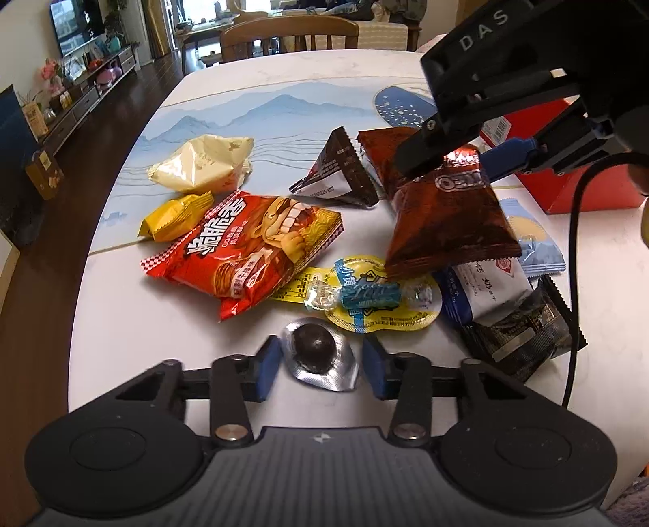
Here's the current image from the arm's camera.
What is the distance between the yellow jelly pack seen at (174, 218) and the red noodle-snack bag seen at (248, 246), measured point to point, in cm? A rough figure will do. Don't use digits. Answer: seven centimetres
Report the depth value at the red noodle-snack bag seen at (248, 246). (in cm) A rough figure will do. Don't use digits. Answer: seventeen centimetres
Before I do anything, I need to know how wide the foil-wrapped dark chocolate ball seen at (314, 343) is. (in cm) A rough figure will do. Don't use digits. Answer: two centimetres
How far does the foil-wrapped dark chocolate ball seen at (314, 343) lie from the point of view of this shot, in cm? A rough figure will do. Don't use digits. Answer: sixteen centimetres
